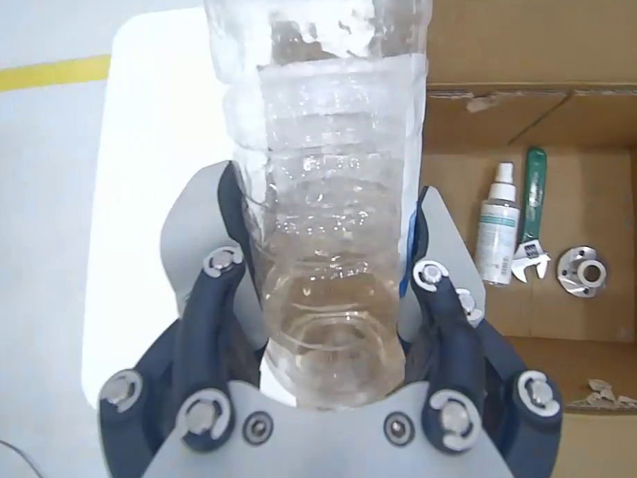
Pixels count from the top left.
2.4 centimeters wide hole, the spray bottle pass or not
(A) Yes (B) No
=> (B) No
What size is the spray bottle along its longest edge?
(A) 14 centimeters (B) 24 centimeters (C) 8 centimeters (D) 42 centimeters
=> (A) 14 centimeters
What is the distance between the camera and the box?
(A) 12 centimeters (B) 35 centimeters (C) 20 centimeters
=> (C) 20 centimeters
